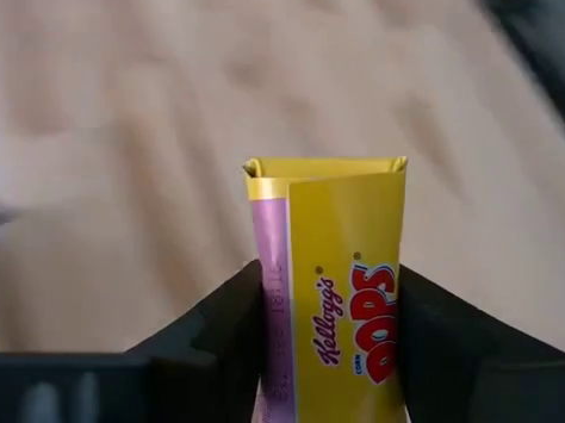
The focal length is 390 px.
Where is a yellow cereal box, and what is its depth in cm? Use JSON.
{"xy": [327, 201], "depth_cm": 7.8}
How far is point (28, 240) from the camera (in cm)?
35.3
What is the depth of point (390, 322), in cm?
8.3
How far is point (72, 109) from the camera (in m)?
0.38
